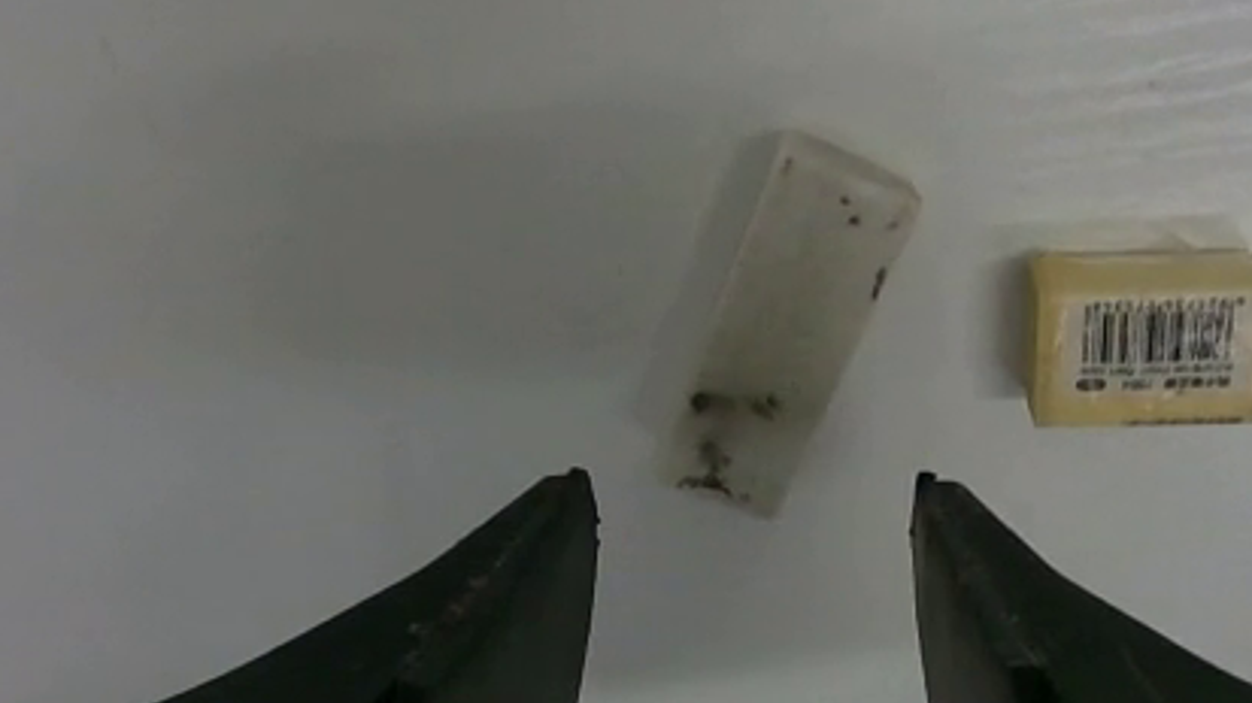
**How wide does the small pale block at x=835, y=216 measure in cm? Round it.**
2 cm

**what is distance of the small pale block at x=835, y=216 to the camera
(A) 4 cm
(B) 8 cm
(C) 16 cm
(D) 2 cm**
C

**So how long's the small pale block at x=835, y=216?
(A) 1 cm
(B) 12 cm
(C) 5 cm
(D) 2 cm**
C

